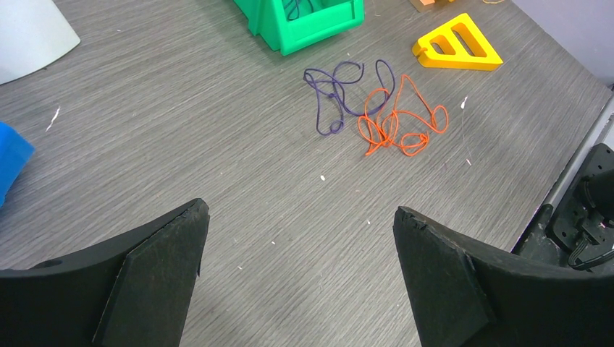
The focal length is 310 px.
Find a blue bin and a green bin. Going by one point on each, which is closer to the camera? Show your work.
Blue bin: at (16, 148), depth ≈ 21.1 cm
Green bin: at (290, 32), depth ≈ 31.7 cm
Compare the depths: 21.1 < 31.7
Answer: blue bin
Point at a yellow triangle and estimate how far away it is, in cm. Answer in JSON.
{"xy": [455, 59], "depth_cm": 41.3}
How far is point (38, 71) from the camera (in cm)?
27.6
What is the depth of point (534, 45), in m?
0.507
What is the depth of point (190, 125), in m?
0.294
